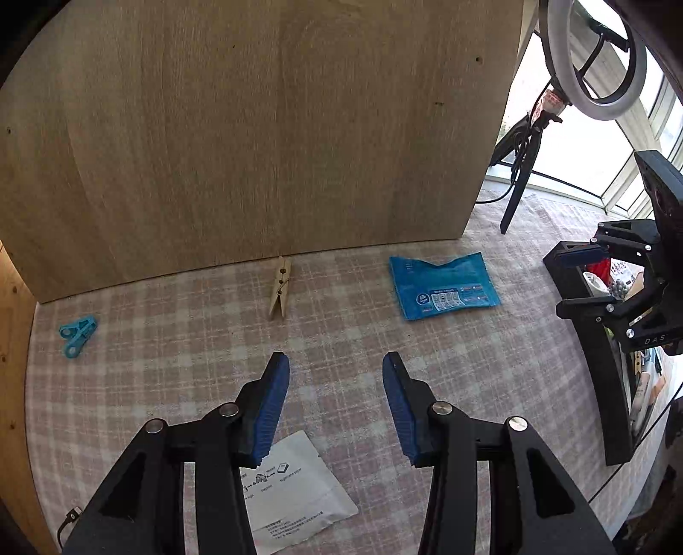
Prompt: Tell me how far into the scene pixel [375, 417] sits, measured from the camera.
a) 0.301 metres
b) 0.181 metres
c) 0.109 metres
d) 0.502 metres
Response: b) 0.181 metres

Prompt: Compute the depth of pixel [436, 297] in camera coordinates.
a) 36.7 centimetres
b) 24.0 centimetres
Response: b) 24.0 centimetres

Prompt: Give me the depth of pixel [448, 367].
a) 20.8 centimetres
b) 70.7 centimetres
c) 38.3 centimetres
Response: a) 20.8 centimetres

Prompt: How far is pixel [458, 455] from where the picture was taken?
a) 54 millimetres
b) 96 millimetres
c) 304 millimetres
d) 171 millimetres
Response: a) 54 millimetres

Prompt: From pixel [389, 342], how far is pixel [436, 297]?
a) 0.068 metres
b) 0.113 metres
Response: a) 0.068 metres

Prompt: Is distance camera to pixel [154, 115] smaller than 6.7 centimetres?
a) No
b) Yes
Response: a) No

